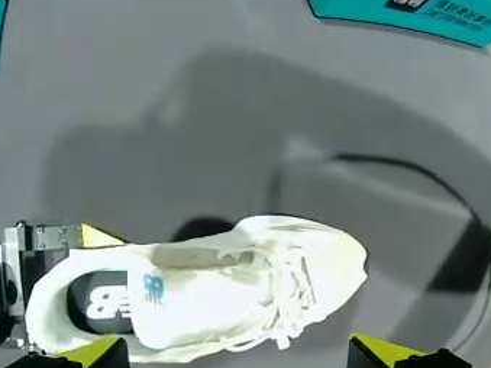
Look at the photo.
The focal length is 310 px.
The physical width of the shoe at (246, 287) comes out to 8.1 cm.
